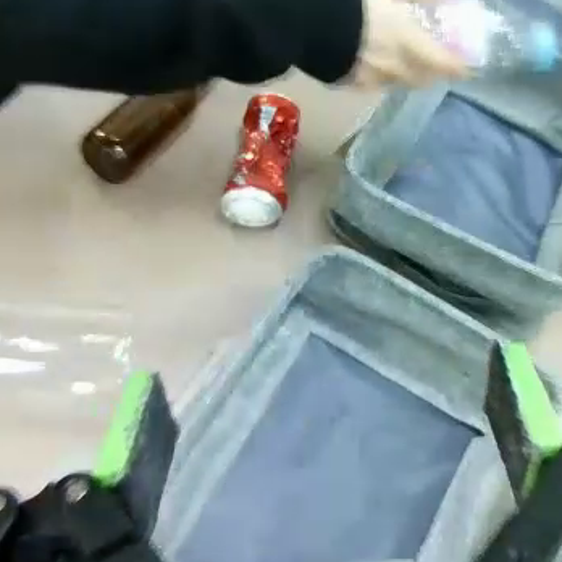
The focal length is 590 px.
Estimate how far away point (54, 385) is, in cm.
39.4
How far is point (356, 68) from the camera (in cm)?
39.4
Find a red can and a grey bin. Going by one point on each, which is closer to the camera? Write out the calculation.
Red can: at (255, 201), depth ≈ 47.0 cm
Grey bin: at (338, 451), depth ≈ 41.1 cm
Depths: 41.1 < 47.0
Answer: grey bin
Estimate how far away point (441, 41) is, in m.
0.395
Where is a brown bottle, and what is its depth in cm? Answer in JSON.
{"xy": [139, 125], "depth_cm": 48.3}
